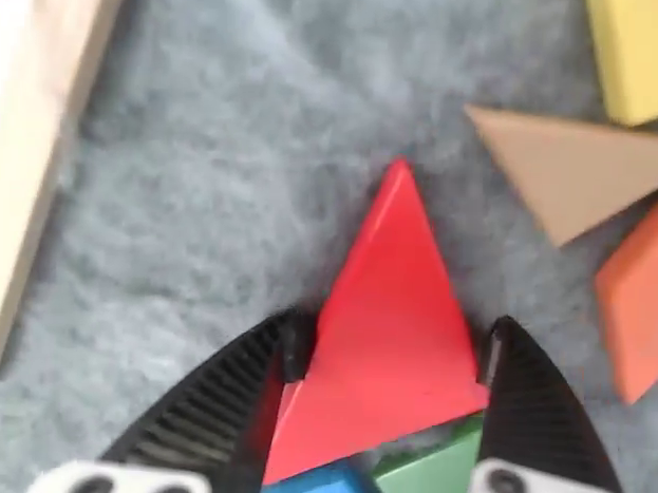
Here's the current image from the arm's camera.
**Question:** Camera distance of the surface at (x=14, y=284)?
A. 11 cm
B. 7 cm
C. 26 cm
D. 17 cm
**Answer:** A.

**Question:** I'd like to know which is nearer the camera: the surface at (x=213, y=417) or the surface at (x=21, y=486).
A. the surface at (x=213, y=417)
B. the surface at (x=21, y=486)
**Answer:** A.

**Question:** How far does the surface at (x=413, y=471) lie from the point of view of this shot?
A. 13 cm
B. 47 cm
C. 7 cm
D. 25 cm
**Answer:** A.

